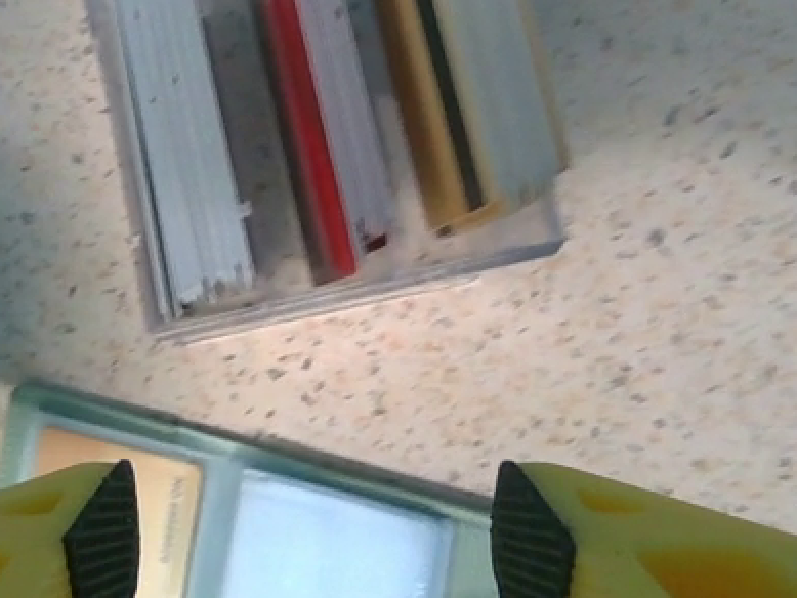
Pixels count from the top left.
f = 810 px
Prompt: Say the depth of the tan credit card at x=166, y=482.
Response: 23.2 cm

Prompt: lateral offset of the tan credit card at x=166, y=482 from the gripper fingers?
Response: 4.2 cm left

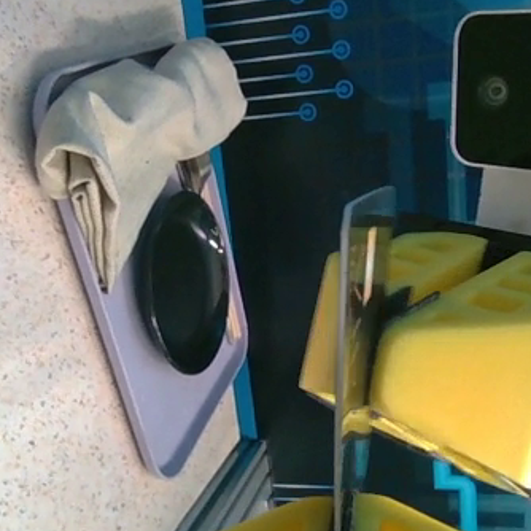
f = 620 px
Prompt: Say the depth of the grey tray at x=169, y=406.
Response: 49.6 cm

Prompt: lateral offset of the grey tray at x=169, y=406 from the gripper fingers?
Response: 13.7 cm left

